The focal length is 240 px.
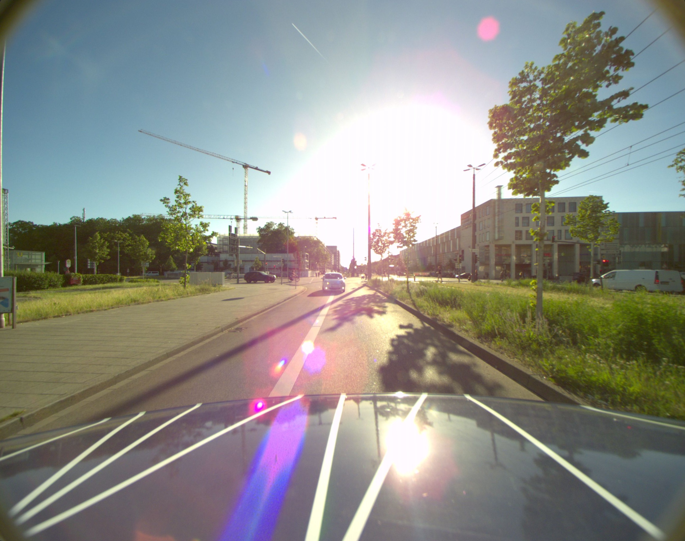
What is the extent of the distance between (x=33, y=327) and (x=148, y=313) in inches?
102

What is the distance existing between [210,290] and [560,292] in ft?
71.7

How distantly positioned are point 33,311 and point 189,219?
9308mm

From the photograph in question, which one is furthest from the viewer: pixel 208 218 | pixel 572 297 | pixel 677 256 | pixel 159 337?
pixel 677 256

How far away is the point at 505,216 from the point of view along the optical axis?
62.7 metres

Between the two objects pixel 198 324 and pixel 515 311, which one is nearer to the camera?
pixel 515 311

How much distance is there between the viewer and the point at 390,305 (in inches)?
451

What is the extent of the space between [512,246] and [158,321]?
75128mm

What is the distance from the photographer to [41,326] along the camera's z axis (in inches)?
265

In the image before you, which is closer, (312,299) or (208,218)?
(312,299)

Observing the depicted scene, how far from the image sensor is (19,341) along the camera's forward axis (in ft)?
17.7

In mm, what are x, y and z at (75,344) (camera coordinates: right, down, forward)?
(-5865, 1548, 5260)

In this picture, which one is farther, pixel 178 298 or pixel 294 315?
pixel 178 298

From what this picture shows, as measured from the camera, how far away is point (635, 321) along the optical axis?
3.65 metres

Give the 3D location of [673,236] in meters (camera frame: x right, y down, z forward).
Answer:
(85.32, -9.48, 62.24)

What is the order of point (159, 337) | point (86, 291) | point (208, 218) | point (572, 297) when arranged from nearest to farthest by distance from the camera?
point (159, 337), point (572, 297), point (208, 218), point (86, 291)

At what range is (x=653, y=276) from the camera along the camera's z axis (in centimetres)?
1747

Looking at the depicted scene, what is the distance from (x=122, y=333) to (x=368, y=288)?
17.2 metres

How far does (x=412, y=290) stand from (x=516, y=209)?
66744 mm

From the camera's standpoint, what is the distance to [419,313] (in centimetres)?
848

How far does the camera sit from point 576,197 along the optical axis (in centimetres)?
6124

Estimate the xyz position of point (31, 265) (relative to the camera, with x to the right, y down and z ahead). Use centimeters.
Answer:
(-3959, -103, 3053)

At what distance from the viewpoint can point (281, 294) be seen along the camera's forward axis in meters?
16.3
